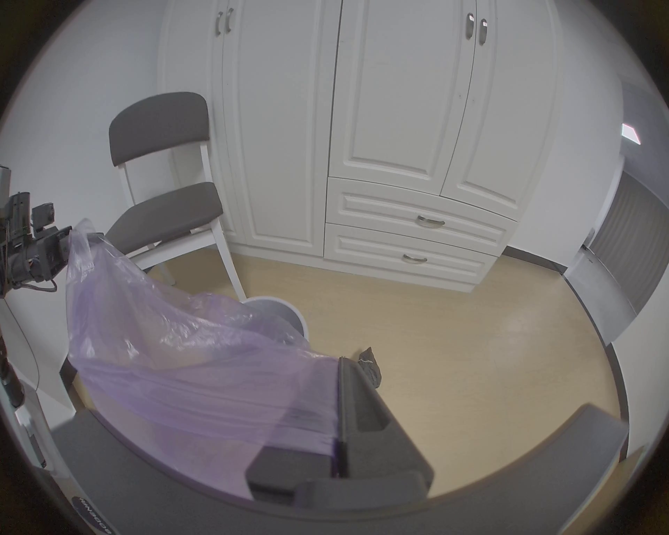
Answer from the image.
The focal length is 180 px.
**Find which of the spot at (454, 361) and the spot at (276, 291) lies farther from the camera.**
The spot at (276, 291)

**Which is closer: the spot at (490, 227), the spot at (268, 309)?**
The spot at (268, 309)

**In this picture, how far from the camera is the spot at (427, 256)? No need to be exact.**
726 mm

**i need the depth for the spot at (360, 167)
No need to be exact.**
548 mm

**Distance of the spot at (360, 167) relative to the spot at (454, 361)? No need to be exact.**
778 mm

